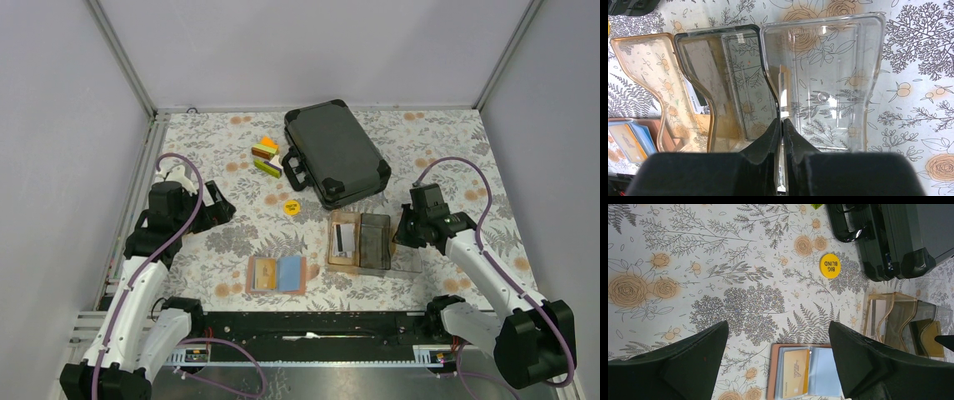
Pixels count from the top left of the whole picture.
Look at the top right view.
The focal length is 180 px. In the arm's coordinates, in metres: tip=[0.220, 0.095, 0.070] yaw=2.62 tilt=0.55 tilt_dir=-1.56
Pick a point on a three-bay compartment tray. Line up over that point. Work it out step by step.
Three-bay compartment tray: pixel (820, 21)
Going straight down, the gripper lands at: (799, 93)
Offset right in the picture ≈ 0.020 m
Offset up in the picture ≈ 0.078 m
Picture right, in the arm's axes = (cos(yaw), sin(yaw)) = (cos(2.62), sin(2.62)) = (-0.867, 0.498)
Picture up, in the arm's axes = (-sin(yaw), cos(yaw)) = (-0.498, -0.867)
Move = offset right · picture right + offset up · picture up = 0.020 · (-0.867, 0.498) + 0.078 · (-0.498, -0.867) = (-0.056, -0.058) m
Goal = tip + move = (0.220, 0.095) + (-0.056, -0.058) = (0.164, 0.037) m
Length of the move = √((-0.056)² + (-0.058)²) = 0.081 m
Lined up to begin with (within 0.02 m)? 0.081 ≥ 0.02, so no
